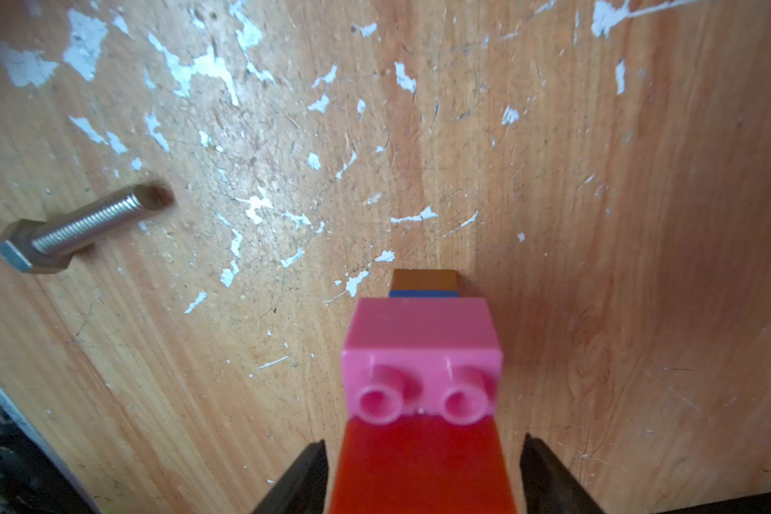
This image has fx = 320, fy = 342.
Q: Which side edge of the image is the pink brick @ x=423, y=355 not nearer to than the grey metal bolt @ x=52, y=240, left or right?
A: left
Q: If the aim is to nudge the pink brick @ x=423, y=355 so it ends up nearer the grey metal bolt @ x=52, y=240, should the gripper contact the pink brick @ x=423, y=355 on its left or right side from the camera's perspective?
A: right
